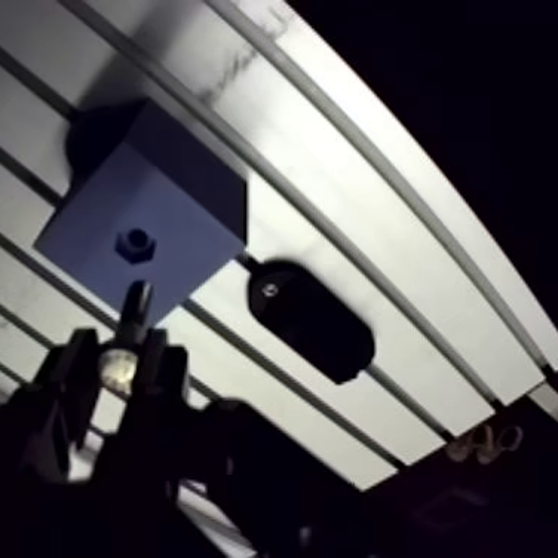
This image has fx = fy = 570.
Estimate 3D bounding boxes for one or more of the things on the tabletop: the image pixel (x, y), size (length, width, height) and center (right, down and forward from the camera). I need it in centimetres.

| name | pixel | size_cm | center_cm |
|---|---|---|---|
| black oval object | [284, 296] | [9.6, 4.0, 2.9] | [2.3, 2.5, 35.6] |

